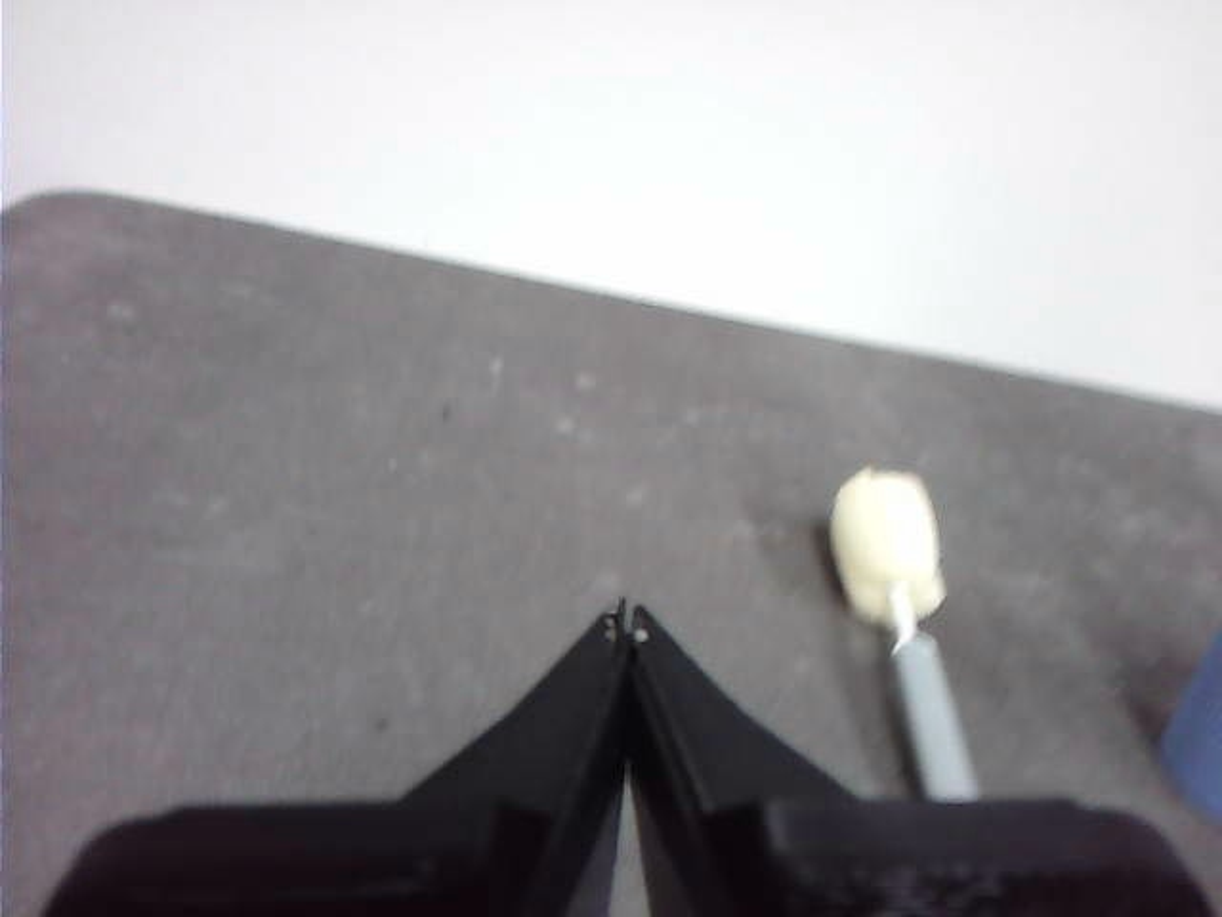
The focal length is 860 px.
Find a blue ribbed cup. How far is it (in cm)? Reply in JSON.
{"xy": [1190, 730], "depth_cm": 40.3}
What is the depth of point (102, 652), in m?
0.324
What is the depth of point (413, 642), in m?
0.365
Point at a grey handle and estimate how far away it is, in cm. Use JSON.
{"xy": [930, 715], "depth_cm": 37.6}
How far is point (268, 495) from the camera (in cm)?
42.7
